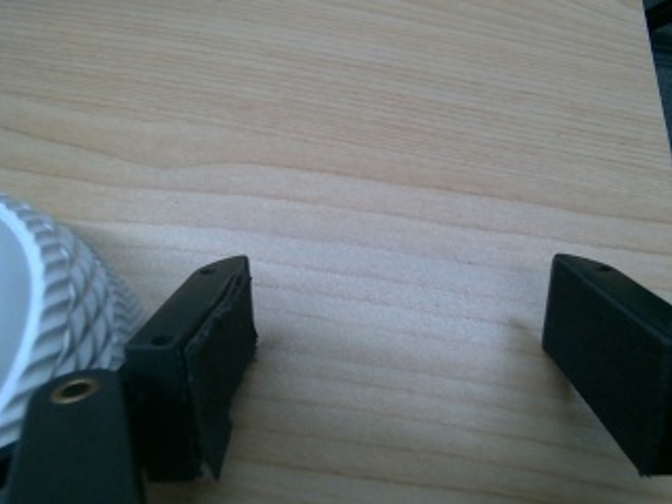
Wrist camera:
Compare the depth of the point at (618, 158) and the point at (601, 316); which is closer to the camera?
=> the point at (601, 316)
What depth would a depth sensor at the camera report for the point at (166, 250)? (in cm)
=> 13 centimetres
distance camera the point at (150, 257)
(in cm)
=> 12 centimetres
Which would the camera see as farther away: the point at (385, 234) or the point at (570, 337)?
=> the point at (385, 234)
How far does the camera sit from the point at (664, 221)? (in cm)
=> 12 centimetres
